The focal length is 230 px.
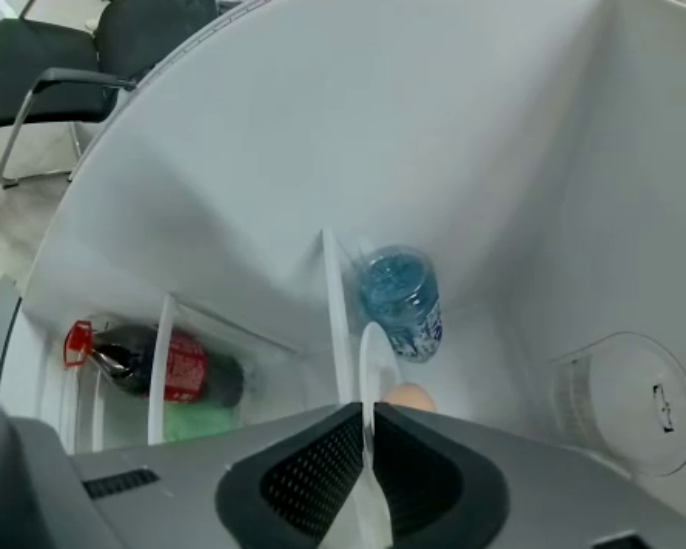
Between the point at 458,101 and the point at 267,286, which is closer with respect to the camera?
the point at 458,101

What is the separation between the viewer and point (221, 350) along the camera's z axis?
39.7 centimetres

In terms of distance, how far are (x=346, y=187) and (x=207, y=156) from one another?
0.093 m

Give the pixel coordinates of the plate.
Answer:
(372, 370)

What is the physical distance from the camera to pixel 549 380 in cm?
21.2

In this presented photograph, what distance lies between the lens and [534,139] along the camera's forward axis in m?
0.129

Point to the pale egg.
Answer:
(410,401)

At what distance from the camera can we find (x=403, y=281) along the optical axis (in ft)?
0.605

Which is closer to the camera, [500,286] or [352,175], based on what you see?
[352,175]

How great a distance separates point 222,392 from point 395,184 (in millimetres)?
428

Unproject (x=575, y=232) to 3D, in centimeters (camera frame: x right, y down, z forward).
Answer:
(20.4, -4.3, 14.9)

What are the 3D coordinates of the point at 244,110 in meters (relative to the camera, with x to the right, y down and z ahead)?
(-0.055, -0.090, 0.112)

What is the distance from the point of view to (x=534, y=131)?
124mm

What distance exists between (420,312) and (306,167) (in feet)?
0.461

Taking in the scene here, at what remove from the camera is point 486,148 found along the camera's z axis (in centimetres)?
14.0

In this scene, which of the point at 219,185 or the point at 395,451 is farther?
the point at 219,185

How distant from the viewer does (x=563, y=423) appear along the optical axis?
0.541ft

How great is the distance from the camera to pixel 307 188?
0.529 feet

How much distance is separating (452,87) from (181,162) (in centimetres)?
16.9

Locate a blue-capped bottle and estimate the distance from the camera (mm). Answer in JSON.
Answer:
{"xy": [400, 299], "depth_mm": 178}
